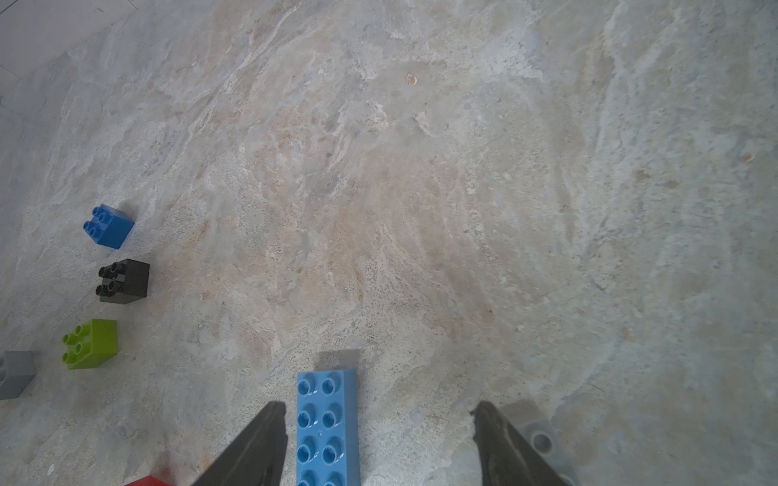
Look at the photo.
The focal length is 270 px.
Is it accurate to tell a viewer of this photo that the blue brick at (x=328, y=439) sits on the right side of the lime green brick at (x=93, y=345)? yes
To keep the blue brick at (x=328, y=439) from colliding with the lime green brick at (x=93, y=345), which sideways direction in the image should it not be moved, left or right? left
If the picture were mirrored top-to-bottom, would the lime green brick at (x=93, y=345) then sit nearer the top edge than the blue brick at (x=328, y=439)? no
